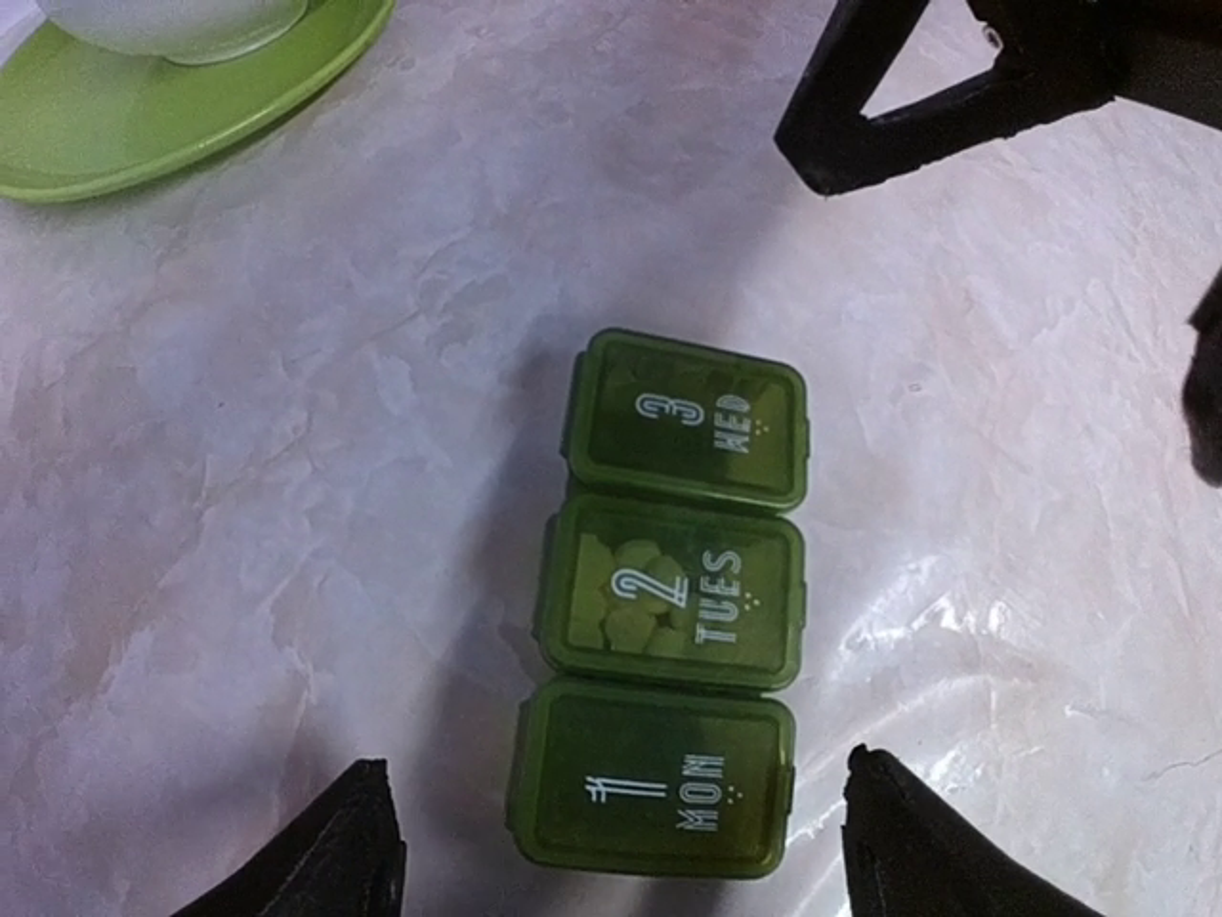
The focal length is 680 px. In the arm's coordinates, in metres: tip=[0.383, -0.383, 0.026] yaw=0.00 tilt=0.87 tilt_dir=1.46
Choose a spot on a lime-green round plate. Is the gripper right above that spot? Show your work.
Lime-green round plate: at (96, 123)
Spot straight below the gripper: (621, 793)
Offset right in the image ~ -0.156 m
Offset up in the image ~ 0.163 m
Image right, in the arm's axes = (cos(yaw), sin(yaw)) = (cos(0.00), sin(0.00)) = (1.000, 0.000)
Image up, in the arm's axes = (-sin(yaw), cos(yaw)) = (0.000, 1.000)
Move = offset right * image right + offset up * image up = -0.156 * (1.000, 0.000) + 0.163 * (0.000, 1.000) = (-0.156, 0.163) m
Target = tip + move = (0.383, -0.383) + (-0.156, 0.163) = (0.227, -0.220) m
Length of the move = sqrt((-0.156)**2 + 0.163**2) = 0.226 m
Lined up (within 0.02 m)? 0.226 >= 0.02, so no
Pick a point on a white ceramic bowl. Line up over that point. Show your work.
White ceramic bowl: at (180, 29)
Spot straight below the gripper: (621, 793)
Offset right in the image ~ -0.117 m
Offset up in the image ~ 0.166 m
Image right, in the arm's axes = (cos(yaw), sin(yaw)) = (cos(0.00), sin(0.00)) = (1.000, 0.000)
Image up, in the arm's axes = (-sin(yaw), cos(yaw)) = (0.000, 1.000)
Move = offset right * image right + offset up * image up = -0.117 * (1.000, 0.000) + 0.166 * (0.000, 1.000) = (-0.117, 0.166) m
Target = tip + move = (0.383, -0.383) + (-0.117, 0.166) = (0.266, -0.217) m
Length of the move = sqrt((-0.117)**2 + 0.166**2) = 0.203 m
Lined up before the move (within 0.02 m)? 0.203 >= 0.02, so no
